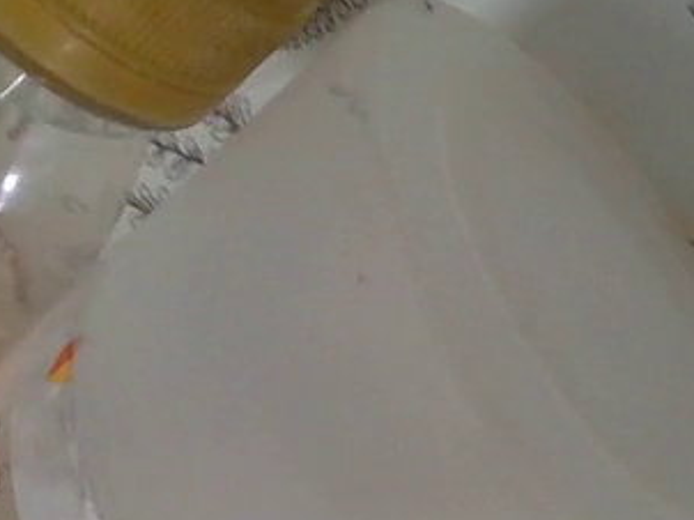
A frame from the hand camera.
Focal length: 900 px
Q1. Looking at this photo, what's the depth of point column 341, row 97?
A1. Looks like 63 millimetres.

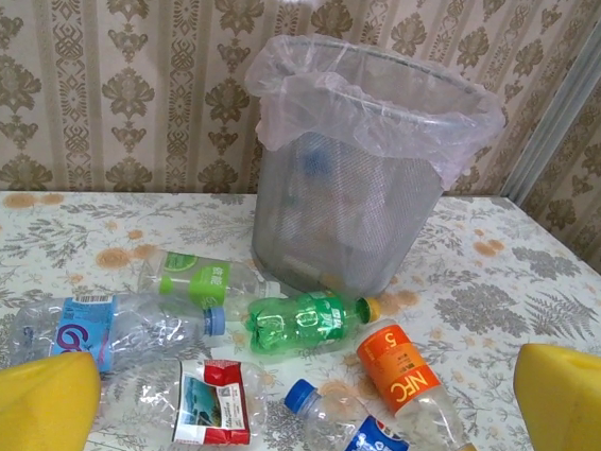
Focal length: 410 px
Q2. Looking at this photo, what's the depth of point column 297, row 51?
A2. Looks like 510 millimetres.

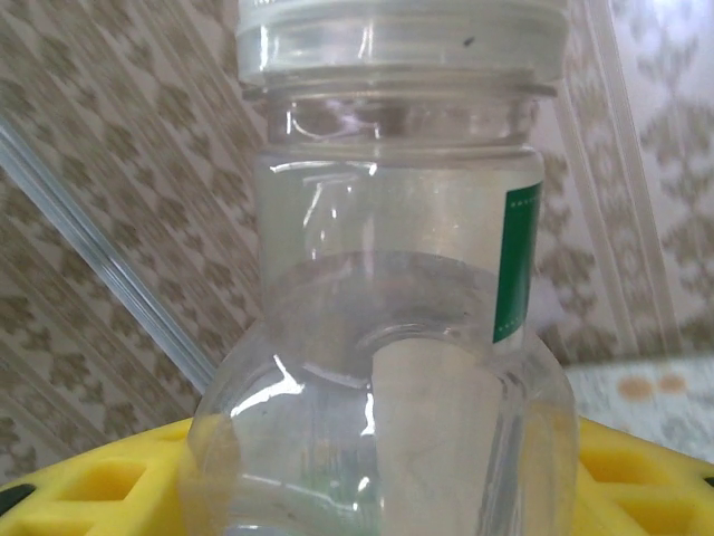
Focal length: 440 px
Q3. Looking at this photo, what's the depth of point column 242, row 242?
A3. Looks like 732 millimetres.

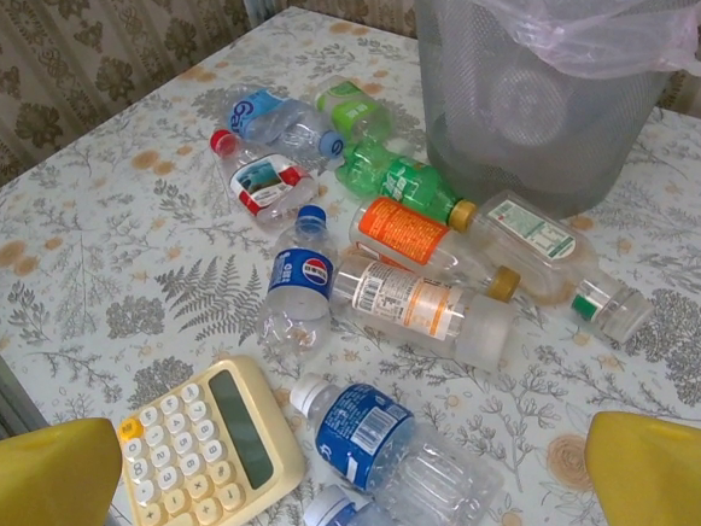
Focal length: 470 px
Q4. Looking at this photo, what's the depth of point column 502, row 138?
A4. Looks like 405 millimetres.

